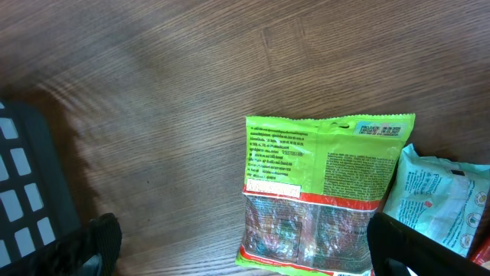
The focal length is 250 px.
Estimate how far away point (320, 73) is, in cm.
23.8
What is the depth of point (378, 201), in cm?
21.7
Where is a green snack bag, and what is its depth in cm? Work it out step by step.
Location: (321, 191)
Opposite edges: (242, 187), (383, 196)
Span in the image = √((383 - 242)² + (196 - 187)²) = 141 px
Real span ≈ 12.5 cm
Depth = focal length · real span / span in the image = 250 · 12.5 / 141 = 22.2 cm
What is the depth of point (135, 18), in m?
0.257
